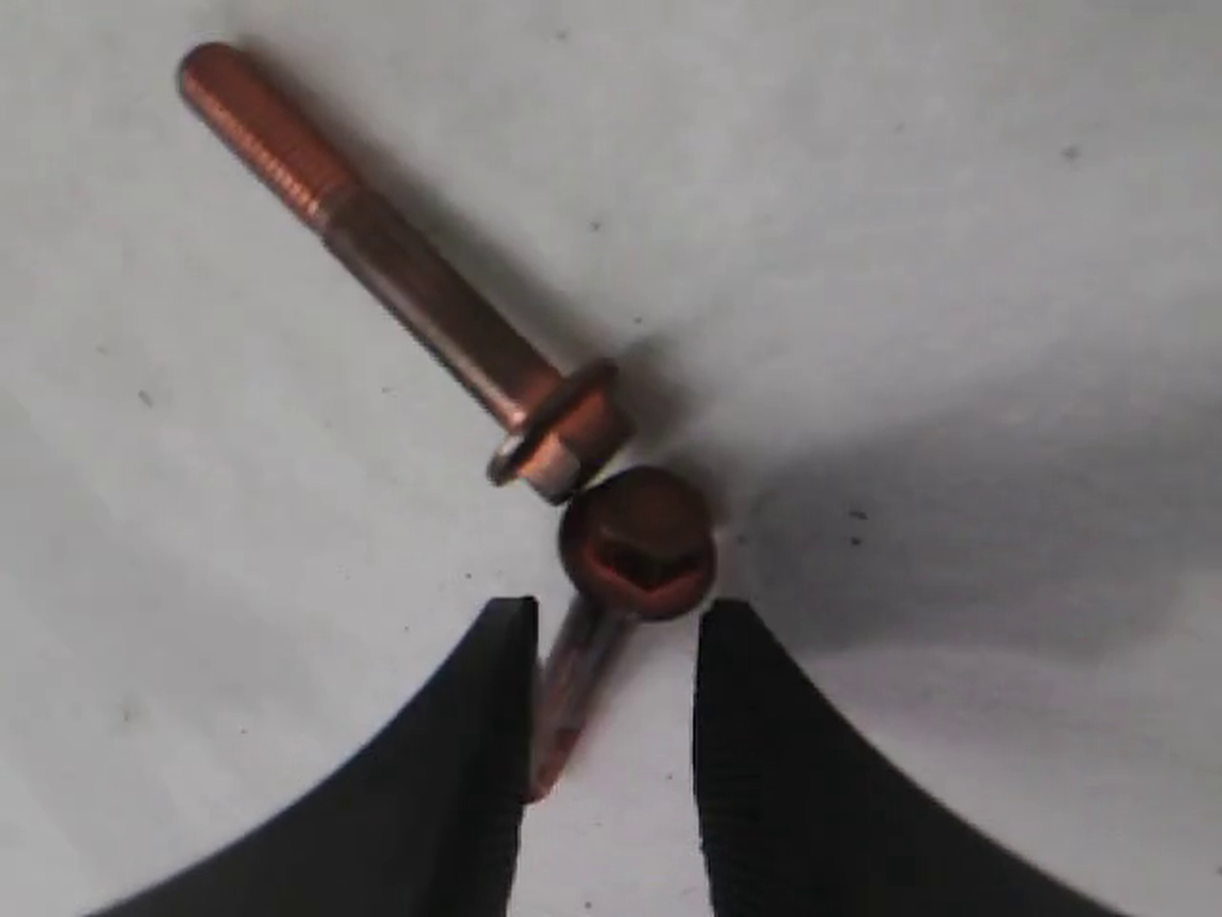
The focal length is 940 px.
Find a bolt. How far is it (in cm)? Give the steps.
Position in the image: (562, 421)
Endpoints: (231, 150), (601, 464)
Apparent size = sqrt((601 - 231)^2 + (464 - 150)^2) = 485 px
Actual size: about 6.1 cm
Distance = focal length * actual size / apparent size = 940 * 6.1 / 485 = 11.8 cm
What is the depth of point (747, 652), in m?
0.107
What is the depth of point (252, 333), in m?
0.144
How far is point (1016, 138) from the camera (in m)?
0.085
